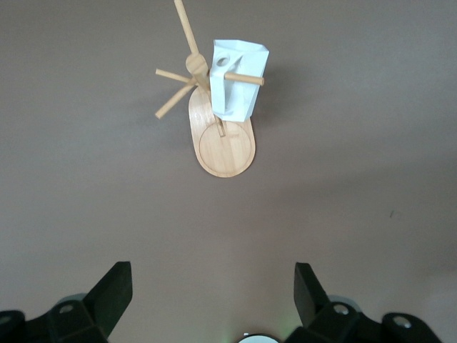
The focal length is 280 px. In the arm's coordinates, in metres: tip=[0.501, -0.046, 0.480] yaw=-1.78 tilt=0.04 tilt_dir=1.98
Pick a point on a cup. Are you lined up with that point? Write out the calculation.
Cup: pixel (238, 101)
Where the gripper would land: (233, 177)
Gap right in the image ≈ 0.015 m
Gap up in the image ≈ 0.139 m
Image right, in the arm's axes = (cos(yaw), sin(yaw)) = (cos(-1.78), sin(-1.78)) = (-0.208, -0.978)
Image up, in the arm's axes = (-sin(yaw), cos(yaw)) = (0.978, -0.208)
Move = gap right × image right + gap up × image up = 0.015 × (-0.208, -0.978) + 0.139 × (0.978, -0.208) = (0.133, -0.044) m
Goal = tip + move = (0.501, -0.046) + (0.133, -0.044) = (0.634, -0.090) m
Distance to move = √(0.133² + (-0.044)²) = 0.140 m
Lined up (within 0.02 m)? 0.140 ≥ 0.02, so no
